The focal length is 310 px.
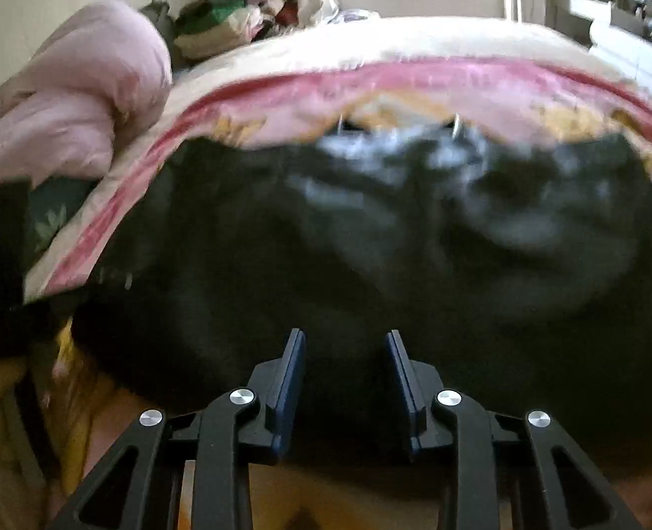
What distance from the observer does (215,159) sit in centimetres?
26.0

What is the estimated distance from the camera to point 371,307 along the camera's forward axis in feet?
0.462

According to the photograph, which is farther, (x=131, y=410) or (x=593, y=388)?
(x=131, y=410)

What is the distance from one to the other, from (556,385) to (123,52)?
0.920 metres

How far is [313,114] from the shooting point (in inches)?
15.95

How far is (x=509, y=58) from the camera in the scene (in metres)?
0.439

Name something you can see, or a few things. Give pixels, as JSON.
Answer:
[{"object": "rolled pink duvet", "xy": [78, 99]}]

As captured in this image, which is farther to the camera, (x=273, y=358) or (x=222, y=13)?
(x=222, y=13)

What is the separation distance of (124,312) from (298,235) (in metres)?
0.130

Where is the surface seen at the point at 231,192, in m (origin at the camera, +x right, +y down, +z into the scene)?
(-0.075, -0.057, 0.227)

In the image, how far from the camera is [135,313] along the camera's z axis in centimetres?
17.1

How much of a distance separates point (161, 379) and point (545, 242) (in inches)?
8.89

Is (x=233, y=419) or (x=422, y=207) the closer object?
(x=233, y=419)

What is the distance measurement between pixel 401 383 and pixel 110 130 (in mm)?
867

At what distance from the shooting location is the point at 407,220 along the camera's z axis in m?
0.164

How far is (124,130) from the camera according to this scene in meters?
0.664

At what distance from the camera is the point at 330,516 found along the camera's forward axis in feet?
0.364

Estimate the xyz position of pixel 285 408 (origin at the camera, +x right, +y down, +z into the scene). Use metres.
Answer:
(-0.011, 0.039, 0.077)
